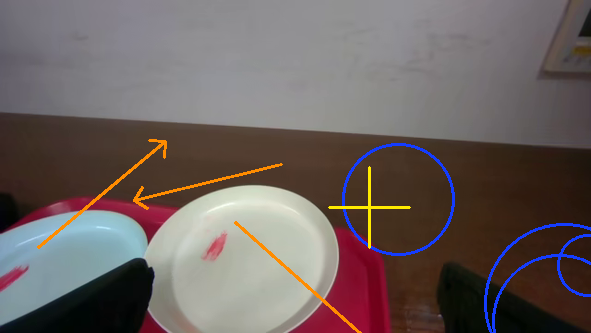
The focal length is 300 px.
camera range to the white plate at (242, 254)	31 centimetres.
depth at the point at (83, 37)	61 centimetres.
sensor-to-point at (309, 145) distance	59 centimetres.
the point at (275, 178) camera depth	48 centimetres.
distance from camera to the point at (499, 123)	59 centimetres.
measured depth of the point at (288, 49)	57 centimetres.
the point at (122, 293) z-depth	8 centimetres.
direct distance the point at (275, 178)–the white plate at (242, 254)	19 centimetres.
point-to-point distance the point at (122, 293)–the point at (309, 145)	52 centimetres.
